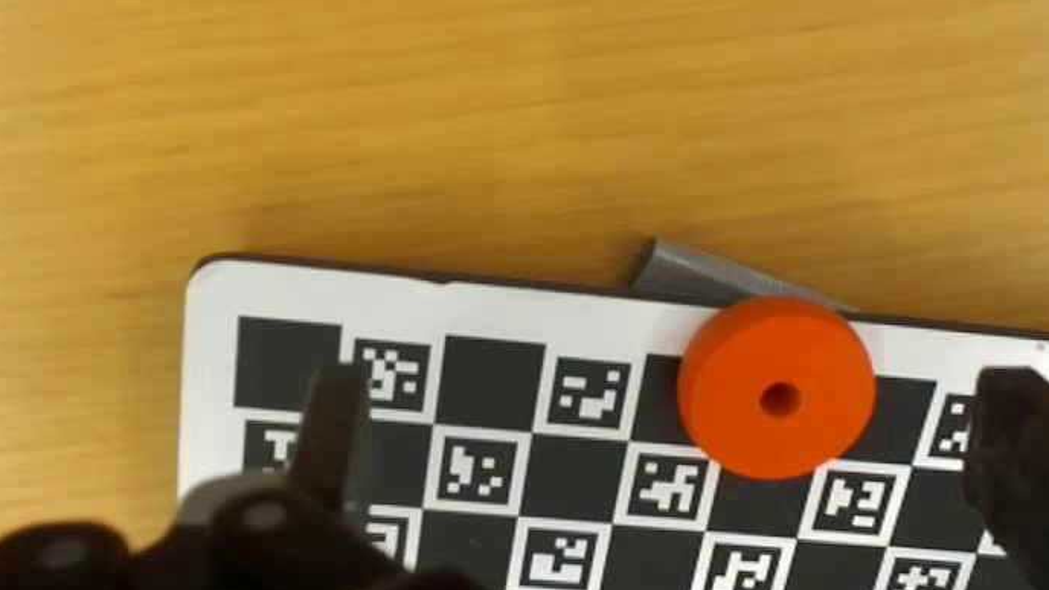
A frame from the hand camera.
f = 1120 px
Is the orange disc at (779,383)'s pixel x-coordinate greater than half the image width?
Yes.

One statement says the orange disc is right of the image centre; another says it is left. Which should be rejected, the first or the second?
The second.

